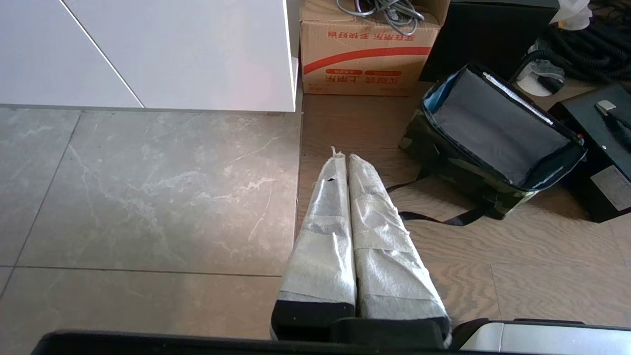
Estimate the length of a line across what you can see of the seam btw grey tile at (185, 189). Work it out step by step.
True span ≈ 61.5 cm
Endpoints: (51, 184), (295, 194)
Span in the image = sqrt((295 - 51)^2 + (194 - 184)^2) = 244 px
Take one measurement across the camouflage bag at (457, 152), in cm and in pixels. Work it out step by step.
True span ≈ 28.2 cm
Endpoints: (412, 119), (525, 202)
Span in the image = sqrt((525 - 412)^2 + (202 - 119)^2) = 140 px
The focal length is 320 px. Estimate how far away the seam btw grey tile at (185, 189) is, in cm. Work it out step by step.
Depth = focal length * true span / span in the image = 320 * 61.5 / 244 = 80.7 cm
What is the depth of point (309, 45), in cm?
74.3
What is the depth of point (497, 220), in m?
0.758
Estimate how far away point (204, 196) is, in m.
0.770
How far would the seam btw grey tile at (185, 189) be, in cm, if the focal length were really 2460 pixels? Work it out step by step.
Depth = focal length * true span / span in the image = 2460 * 61.5 / 244 = 620.0 cm
